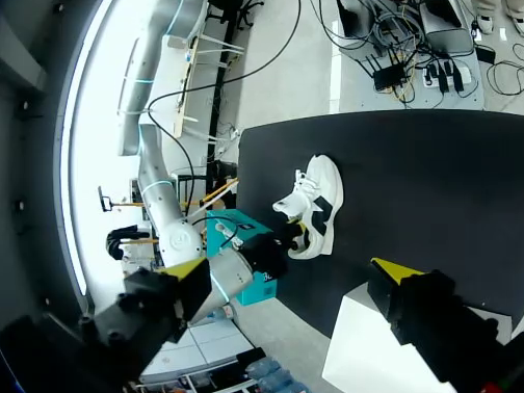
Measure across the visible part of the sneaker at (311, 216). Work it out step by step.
Real span ≈ 23.2 cm
Endpoints: (302, 173), (320, 254)
Apparent span = √((320 - 302)² + (254 - 173)²) = 83 px
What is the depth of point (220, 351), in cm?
235.2
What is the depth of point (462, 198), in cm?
32.9
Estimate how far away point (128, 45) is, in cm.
226.3
